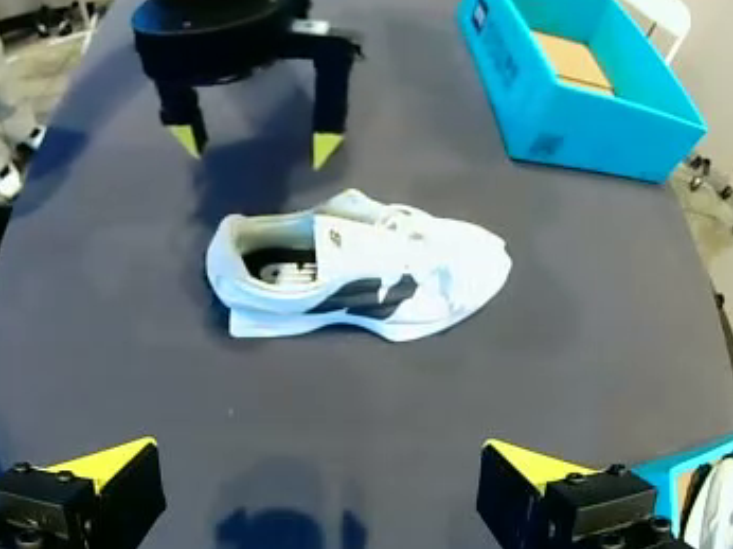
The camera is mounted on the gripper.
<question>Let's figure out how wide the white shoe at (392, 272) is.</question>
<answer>11.9 cm</answer>
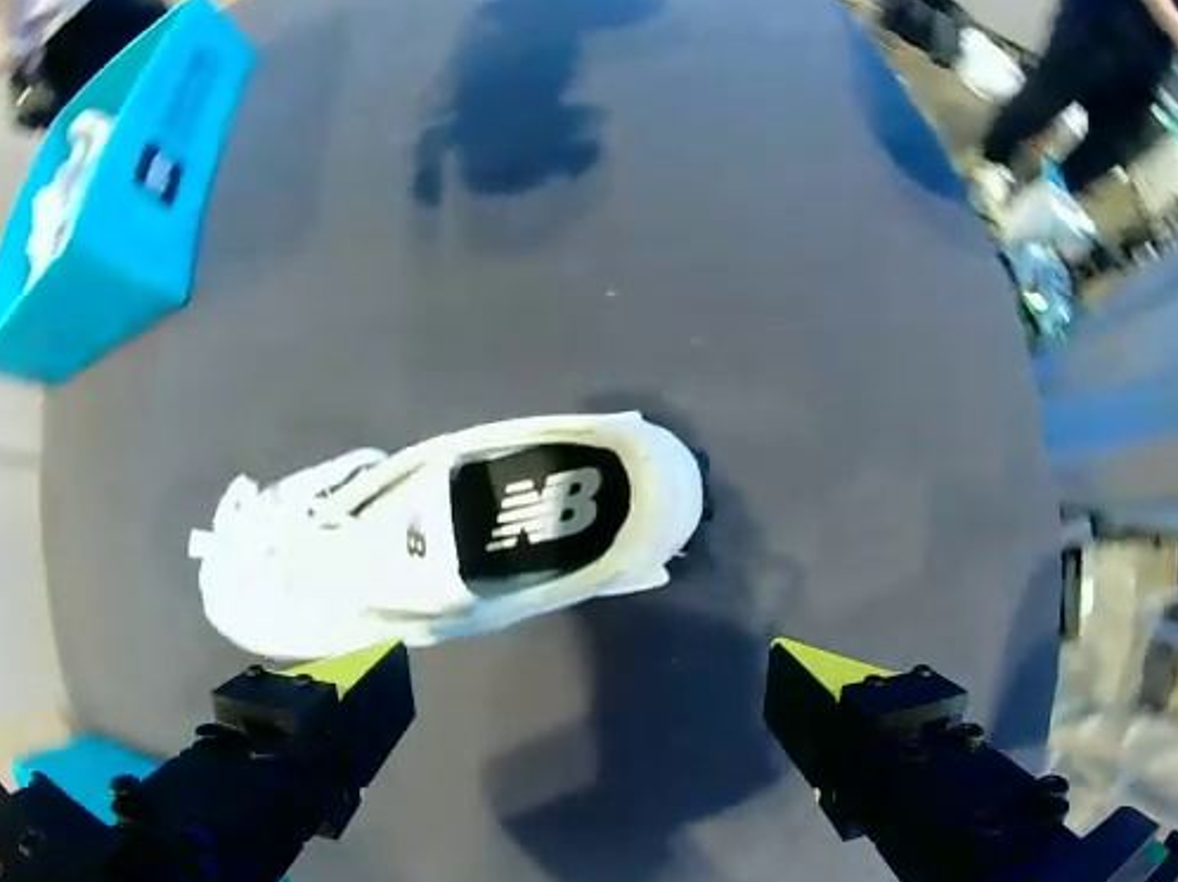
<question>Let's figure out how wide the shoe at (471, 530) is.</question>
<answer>7.6 cm</answer>
